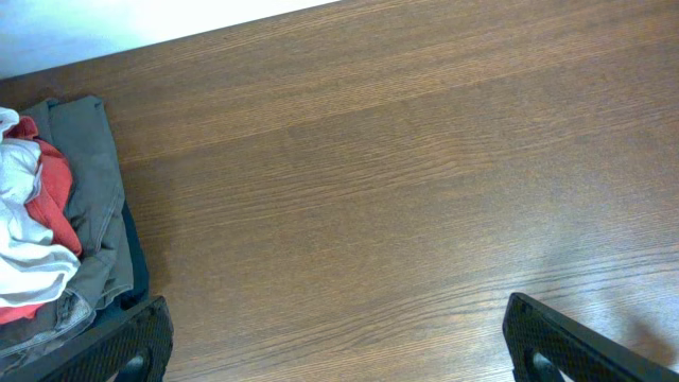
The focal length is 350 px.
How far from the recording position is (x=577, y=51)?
0.43 metres

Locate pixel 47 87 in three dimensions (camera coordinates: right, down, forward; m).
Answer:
(-0.380, -0.135, 0.441)

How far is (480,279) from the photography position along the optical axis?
40.1 cm

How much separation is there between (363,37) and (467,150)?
192 mm

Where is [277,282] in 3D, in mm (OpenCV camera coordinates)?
(-75, 107, 406)

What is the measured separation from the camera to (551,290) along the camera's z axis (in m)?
0.40

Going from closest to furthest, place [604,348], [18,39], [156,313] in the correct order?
[604,348] → [156,313] → [18,39]

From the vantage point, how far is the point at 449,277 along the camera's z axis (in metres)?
0.40

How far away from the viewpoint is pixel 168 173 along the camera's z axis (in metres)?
0.42

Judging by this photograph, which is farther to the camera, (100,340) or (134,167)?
(134,167)

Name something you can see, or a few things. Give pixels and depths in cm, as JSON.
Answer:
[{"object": "folded grey garment", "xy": [94, 181], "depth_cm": 36.4}, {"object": "red garment", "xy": [58, 196], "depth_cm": 33.6}]

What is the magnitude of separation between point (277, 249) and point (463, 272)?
0.722 ft

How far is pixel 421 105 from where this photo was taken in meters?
0.42

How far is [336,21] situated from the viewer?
1.440 feet

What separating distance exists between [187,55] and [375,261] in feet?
1.15

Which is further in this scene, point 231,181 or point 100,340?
point 231,181

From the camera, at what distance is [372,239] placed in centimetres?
40.9

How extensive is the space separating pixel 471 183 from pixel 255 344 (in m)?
0.32
